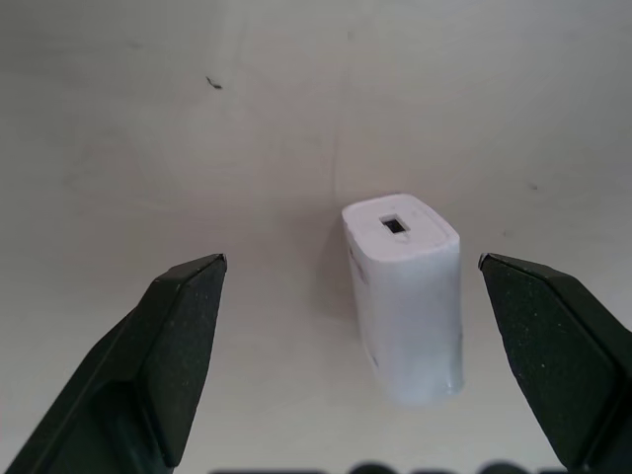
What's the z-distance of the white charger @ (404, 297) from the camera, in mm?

Roughly 91 mm

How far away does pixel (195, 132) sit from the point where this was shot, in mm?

Roughly 98 mm

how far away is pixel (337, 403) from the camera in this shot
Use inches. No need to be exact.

Roughly 5 in

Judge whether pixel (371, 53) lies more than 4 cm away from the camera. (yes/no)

Yes

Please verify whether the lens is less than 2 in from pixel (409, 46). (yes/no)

No

